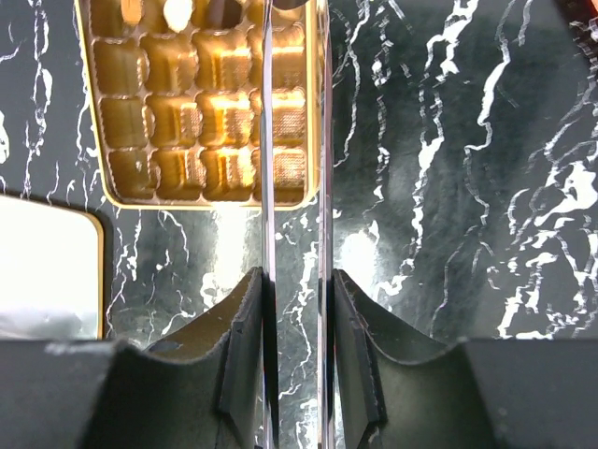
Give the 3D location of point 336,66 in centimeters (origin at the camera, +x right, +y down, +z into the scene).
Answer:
(2.9, -13.6, 30.6)

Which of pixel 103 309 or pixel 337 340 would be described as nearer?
pixel 337 340

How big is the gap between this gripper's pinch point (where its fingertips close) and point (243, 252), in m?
0.22

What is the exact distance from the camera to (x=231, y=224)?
0.36 m

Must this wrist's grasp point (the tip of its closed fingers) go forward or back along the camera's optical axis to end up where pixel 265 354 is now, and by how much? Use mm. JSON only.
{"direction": "back", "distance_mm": 20}

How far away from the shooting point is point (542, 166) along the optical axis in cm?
29.8

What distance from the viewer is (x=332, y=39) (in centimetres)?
30.1

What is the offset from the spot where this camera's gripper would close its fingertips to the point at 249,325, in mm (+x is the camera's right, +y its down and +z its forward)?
(-12, 6, -54)

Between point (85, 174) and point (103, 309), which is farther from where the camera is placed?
point (103, 309)

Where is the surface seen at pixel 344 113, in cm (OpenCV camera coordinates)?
(3.6, -9.9, 31.5)

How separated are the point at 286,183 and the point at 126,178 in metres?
0.14

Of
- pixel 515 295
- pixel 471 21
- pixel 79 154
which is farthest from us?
pixel 79 154

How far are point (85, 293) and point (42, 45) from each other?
0.26 meters

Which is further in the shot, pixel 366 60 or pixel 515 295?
pixel 515 295

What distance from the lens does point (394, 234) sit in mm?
333

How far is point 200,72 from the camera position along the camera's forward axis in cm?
30.6

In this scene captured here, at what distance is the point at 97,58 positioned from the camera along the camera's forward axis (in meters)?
0.29

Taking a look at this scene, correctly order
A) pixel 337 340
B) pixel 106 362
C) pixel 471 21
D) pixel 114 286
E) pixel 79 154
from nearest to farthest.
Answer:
pixel 106 362 → pixel 337 340 → pixel 471 21 → pixel 79 154 → pixel 114 286

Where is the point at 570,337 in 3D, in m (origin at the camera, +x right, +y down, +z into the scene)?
(0.244, 0.099, 0.329)

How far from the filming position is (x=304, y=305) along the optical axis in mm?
367

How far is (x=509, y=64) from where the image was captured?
0.28 meters

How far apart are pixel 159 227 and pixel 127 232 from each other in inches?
1.49

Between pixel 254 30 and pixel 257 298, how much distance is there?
0.26 m

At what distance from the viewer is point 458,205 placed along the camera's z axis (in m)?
0.32

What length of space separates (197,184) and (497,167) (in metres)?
0.26

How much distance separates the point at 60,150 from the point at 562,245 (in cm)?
48.4

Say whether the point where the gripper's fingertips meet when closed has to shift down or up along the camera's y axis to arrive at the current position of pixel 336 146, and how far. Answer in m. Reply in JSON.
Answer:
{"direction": "up", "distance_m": 0.092}
